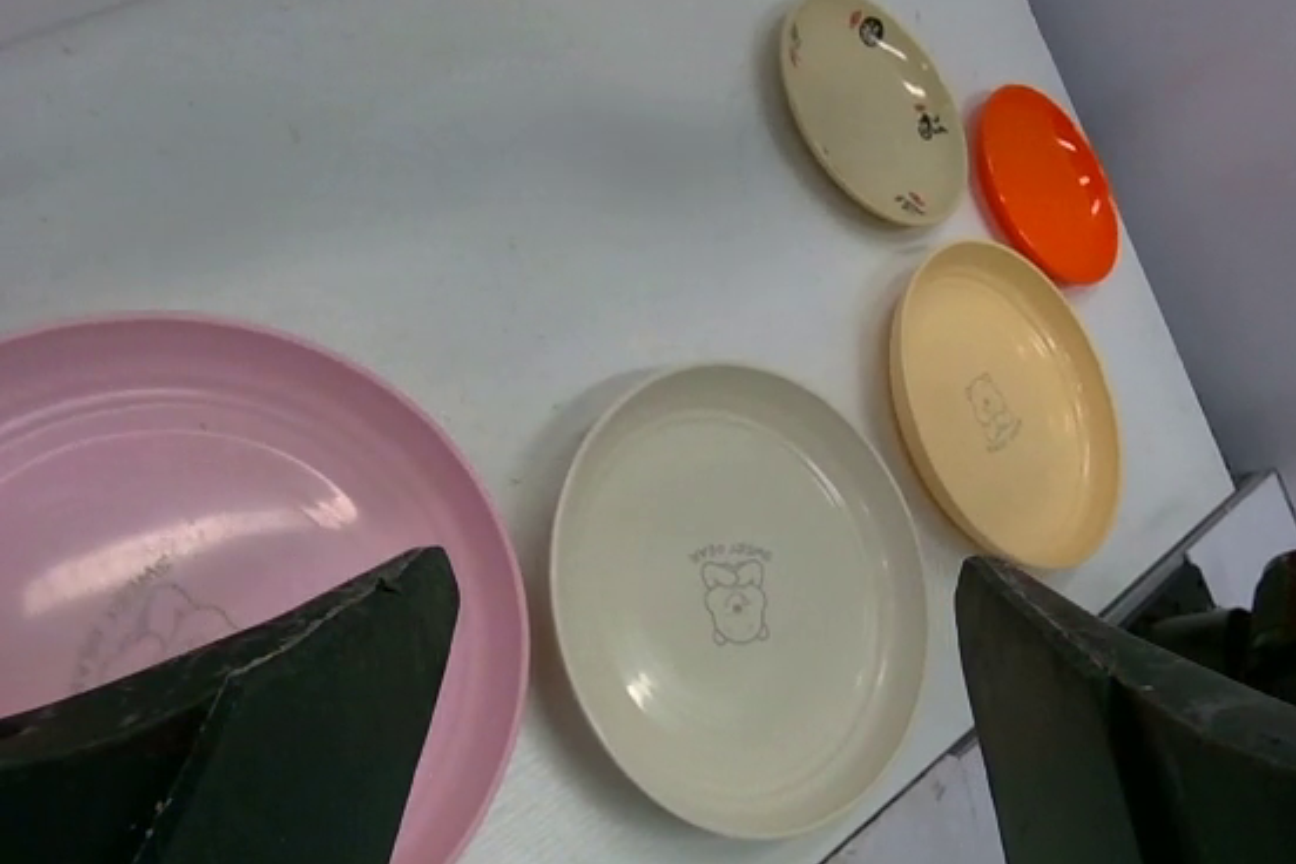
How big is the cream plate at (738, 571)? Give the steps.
True size ≈ 19.4 cm
Opposite edges: (739, 367), (739, 834)
Size in pixels = 834 - 367 = 467 px
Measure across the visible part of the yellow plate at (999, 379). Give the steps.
True size ≈ 19.5 cm
Opposite edges: (951, 248), (1057, 566)
Size in pixels = √((1057 - 951)² + (566 - 248)²) = 335 px
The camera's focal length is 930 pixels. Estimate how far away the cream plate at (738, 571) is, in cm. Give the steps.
Depth = focal length × true size / size in pixels = 930 × 19.4 / 467 = 38.6 cm
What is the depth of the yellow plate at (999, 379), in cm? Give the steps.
Depth = focal length × true size / size in pixels = 930 × 19.5 / 335 = 54.1 cm
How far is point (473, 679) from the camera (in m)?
0.319
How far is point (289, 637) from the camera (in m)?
0.103
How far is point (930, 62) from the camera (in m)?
0.587
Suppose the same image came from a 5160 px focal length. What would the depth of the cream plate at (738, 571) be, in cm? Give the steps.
Depth = focal length × true size / size in pixels = 5160 × 19.4 / 467 = 214.4 cm
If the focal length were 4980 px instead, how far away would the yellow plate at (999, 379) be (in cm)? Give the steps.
Depth = focal length × true size / size in pixels = 4980 × 19.5 / 335 = 289.9 cm
